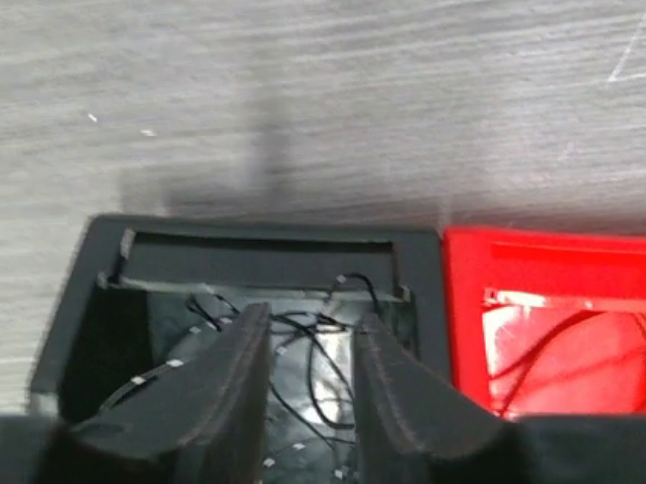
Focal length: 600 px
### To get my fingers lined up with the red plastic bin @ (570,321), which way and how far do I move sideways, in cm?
About 10.1 cm right, I think.

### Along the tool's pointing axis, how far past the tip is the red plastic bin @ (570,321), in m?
Still 0.048 m.

